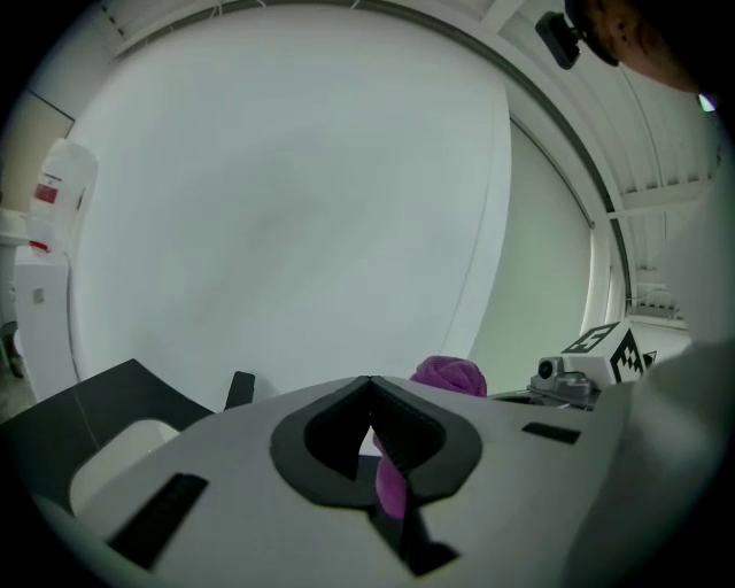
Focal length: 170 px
The distance from the camera to the point at (263, 387) is 12.7 inches.
Relative to the camera, the point at (438, 195) sits at a depth of 14.6 inches.
In camera coordinates, the point at (383, 262) has a depth of 14.0 inches.
Looking through the camera, the point at (238, 348) is about 12.2 inches away.
As far as I can tell, the point at (456, 267) is 15.3 inches from the camera.
Of the point at (477, 232) and the point at (262, 162), the more remote from the camera is the point at (477, 232).
